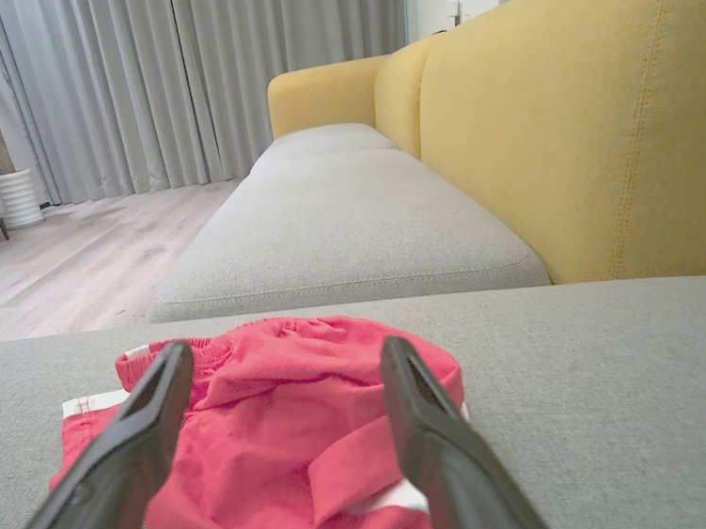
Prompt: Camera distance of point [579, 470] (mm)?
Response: 232 mm

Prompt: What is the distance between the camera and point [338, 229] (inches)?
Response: 28.5 in

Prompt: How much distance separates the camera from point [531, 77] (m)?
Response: 0.730 m

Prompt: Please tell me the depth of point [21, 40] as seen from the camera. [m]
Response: 3.248 m

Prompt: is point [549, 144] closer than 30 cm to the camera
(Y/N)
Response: N

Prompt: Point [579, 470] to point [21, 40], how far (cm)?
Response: 432.4 cm

